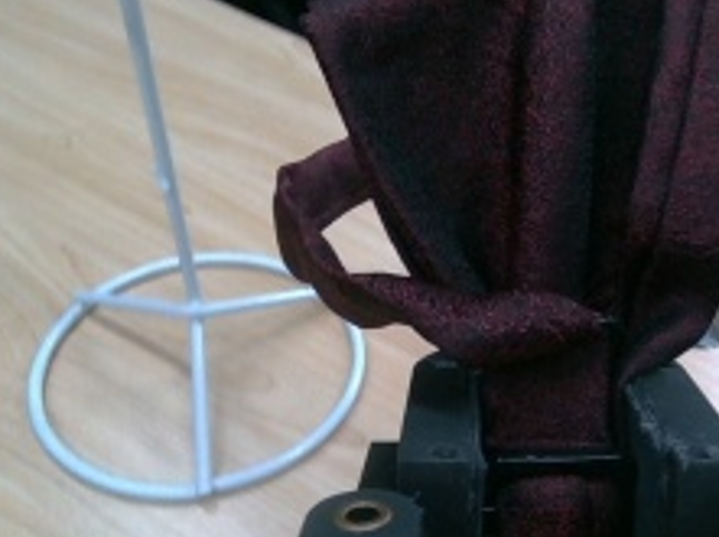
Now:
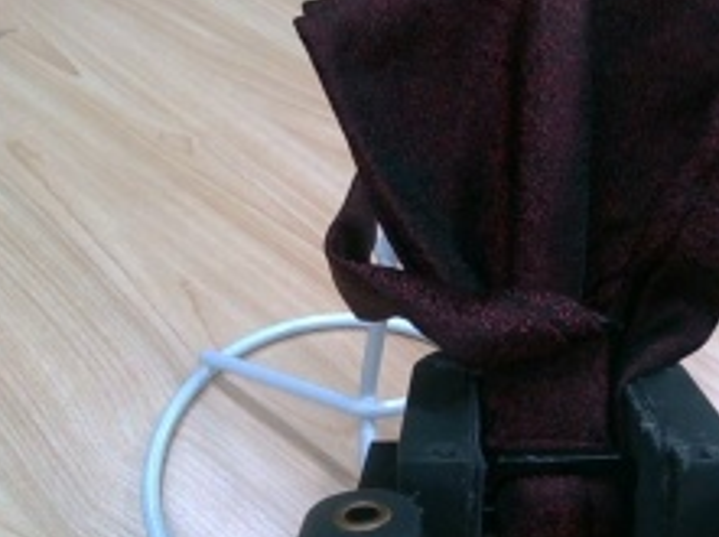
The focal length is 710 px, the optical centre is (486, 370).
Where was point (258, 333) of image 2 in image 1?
[124, 275]
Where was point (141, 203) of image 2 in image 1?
[28, 191]
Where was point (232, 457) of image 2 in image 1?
[102, 366]
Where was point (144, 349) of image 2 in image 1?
[31, 298]
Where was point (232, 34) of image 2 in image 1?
[109, 48]
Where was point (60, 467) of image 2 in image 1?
out of view
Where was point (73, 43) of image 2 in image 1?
out of view
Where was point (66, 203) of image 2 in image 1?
out of view
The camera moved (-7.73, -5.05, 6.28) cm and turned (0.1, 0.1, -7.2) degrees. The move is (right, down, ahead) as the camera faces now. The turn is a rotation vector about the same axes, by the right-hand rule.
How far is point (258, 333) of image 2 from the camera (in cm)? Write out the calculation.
In image 1: (124, 275)
Lens distortion: small
Corrected for the turn = (124, 275) rotated by (-0.1, -0.1, 7.2) degrees = (137, 231)
Disparity in x = 137 - 258 = -121 px
Pixels from centre = 137 - 486 = -349 px
Depth = (focal length · move right - pixels from centre · move ahead) / disparity = (710 · (-7.73) - (-349) · 6.28) / (-121) = (-5488.3 - (-2191.72)) / (-121) = -3296.58 / (-121) = 27.2 cm
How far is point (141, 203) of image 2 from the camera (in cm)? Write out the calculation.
In image 1: (28, 191)
Lens distortion: small
Corrected for the turn = (28, 191) rotated by (-0.1, -0.1, 7.2) degrees = (52, 136)
Disparity in x = 52 - 141 = -89 px
Pixels from centre = 52 - 486 = -434 px
Depth = (focal length · move right - pixels from centre · move ahead) / disparity = (710 · (-7.73) - (-434) · 6.28) / (-89) = (-5488.3 - (-2725.52)) / (-89) = -2762.78 / (-89) = 31.0 cm
